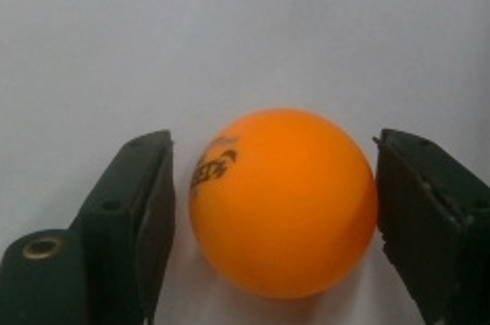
Operator: The orange ball seen at (282, 203) width? Use cm. Just the number.
Robot: 3.2
Operator: So how far away from us is the orange ball seen at (282, 203) in this picture? Use cm. Just the number.
Robot: 7.1
